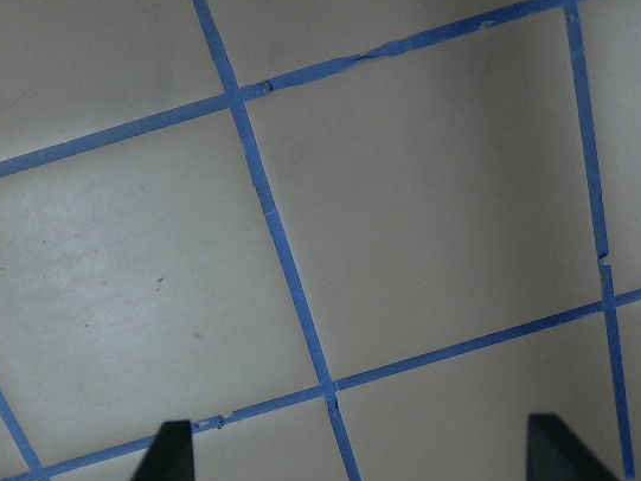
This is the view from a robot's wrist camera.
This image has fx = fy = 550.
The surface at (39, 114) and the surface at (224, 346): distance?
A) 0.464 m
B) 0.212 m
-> B)
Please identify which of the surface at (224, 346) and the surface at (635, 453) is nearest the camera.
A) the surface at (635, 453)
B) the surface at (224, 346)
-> B)
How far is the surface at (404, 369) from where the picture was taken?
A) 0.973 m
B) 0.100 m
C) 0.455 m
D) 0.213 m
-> C)
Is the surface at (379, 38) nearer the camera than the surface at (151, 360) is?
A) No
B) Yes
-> B)
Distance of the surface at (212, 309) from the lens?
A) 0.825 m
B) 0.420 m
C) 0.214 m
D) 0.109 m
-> B)
